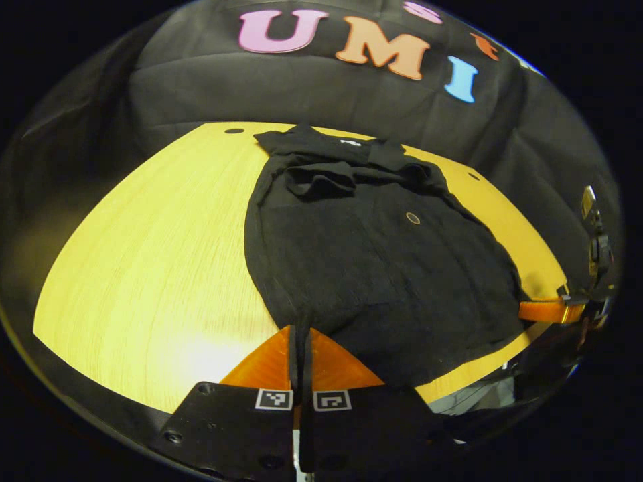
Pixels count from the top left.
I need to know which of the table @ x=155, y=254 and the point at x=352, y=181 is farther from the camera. The point at x=352, y=181
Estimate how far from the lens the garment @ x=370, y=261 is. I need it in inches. 7.9in
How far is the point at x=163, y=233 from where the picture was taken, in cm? 17.5cm
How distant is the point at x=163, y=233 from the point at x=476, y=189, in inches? 30.3in
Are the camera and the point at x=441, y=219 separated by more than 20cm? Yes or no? Yes
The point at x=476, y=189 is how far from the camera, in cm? 52.7cm
